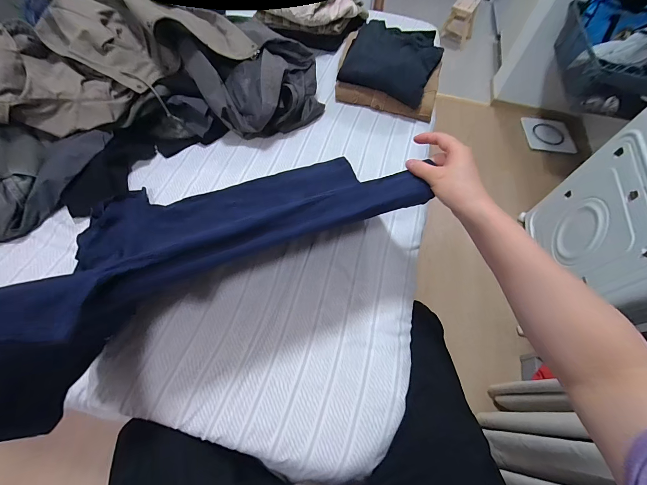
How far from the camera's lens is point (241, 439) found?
1.516 feet

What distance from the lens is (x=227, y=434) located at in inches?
18.33

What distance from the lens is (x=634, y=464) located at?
0.759 feet

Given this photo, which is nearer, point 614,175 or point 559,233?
point 614,175

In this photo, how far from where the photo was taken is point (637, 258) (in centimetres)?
78.5

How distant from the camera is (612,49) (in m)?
1.375

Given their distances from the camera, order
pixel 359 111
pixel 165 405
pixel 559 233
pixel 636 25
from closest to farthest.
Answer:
pixel 165 405, pixel 359 111, pixel 559 233, pixel 636 25

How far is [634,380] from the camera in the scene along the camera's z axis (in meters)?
0.278

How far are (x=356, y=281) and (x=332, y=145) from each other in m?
0.390

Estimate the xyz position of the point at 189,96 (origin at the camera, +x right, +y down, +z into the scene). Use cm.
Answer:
(-31.9, -34.8, 70.0)

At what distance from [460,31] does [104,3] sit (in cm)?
247.0

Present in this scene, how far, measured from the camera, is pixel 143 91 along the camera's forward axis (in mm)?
653

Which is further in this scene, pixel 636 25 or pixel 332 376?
pixel 636 25

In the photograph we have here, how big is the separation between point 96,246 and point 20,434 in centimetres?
31.2

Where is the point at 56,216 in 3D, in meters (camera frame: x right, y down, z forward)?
(-0.564, -0.056, 0.620)

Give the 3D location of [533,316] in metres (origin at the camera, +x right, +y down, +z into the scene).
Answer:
(0.250, 0.088, 0.349)

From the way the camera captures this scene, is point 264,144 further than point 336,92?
No

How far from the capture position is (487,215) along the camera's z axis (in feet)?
1.183

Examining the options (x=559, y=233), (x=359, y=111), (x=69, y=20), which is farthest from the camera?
(x=559, y=233)

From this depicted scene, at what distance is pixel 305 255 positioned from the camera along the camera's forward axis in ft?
2.009

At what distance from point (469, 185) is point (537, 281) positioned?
13.9cm

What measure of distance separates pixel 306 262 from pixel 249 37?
25.43 inches

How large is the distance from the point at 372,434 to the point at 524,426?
0.505 metres
